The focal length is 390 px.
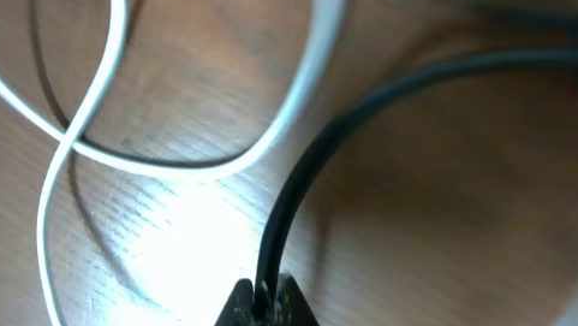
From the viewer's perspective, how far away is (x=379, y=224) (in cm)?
11.5

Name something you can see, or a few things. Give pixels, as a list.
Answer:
- black cable (340, 126)

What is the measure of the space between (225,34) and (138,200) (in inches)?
2.25

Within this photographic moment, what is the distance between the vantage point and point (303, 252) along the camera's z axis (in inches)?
4.67

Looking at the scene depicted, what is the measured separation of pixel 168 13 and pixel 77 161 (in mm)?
54

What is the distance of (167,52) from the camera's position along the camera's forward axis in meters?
0.111

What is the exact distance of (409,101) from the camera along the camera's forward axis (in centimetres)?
10.9

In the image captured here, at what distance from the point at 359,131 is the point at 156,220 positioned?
6.8 centimetres

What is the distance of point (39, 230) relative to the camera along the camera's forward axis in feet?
0.405

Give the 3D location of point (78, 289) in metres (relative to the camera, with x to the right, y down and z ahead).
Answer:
(-0.072, 0.043, 0.126)

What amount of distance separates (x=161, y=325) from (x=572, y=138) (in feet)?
0.436

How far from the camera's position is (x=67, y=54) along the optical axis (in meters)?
0.113

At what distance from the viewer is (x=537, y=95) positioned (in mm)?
107

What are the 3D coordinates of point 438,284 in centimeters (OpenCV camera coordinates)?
(4.4, 3.6, 11.7)

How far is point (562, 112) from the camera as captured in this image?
0.352ft
